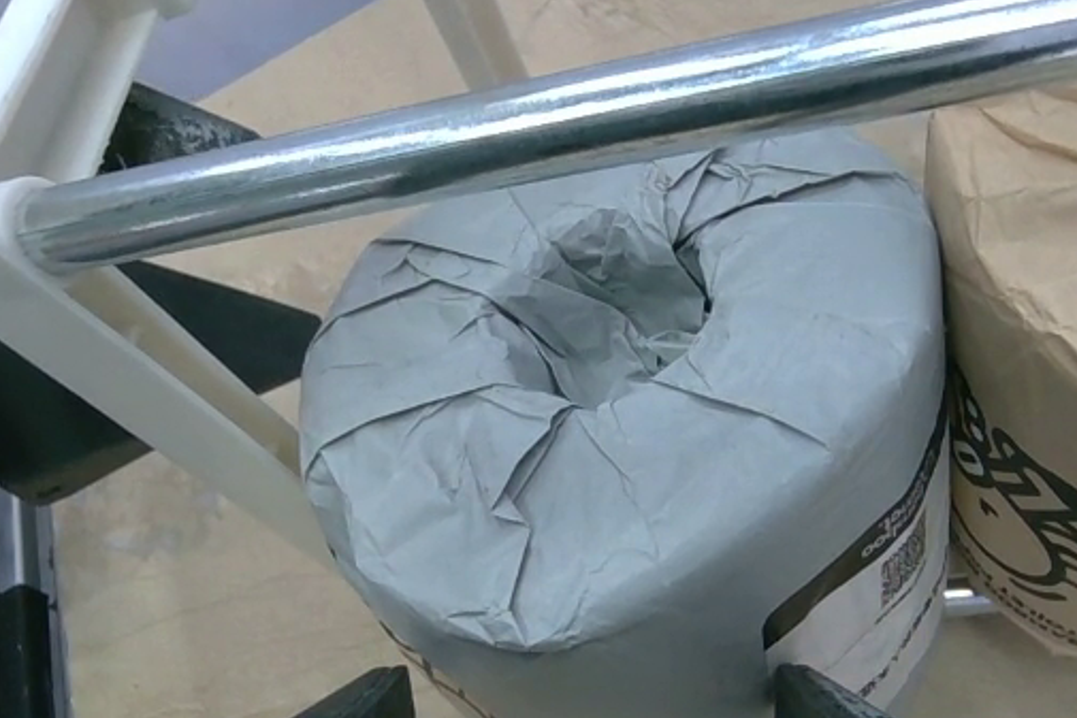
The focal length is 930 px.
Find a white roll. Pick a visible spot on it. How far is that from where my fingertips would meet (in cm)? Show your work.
Where the fingertips would meet: at (585, 675), depth ≈ 14.6 cm
White roll: at (625, 446), depth ≈ 12.2 cm
Forward = object depth − fingertip depth = 12.2 − 14.6 = -2.4 cm
Right of the fingertips ≈ 0.6 cm
Down from the fingertips ≈ -3.6 cm
Total distance = √(forward² + right² + down²) = √((-2.4)² + 0.6² + (-3.6)²) = 4.4 cm
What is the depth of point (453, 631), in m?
0.116
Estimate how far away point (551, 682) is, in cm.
12.2
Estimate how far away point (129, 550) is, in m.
0.333
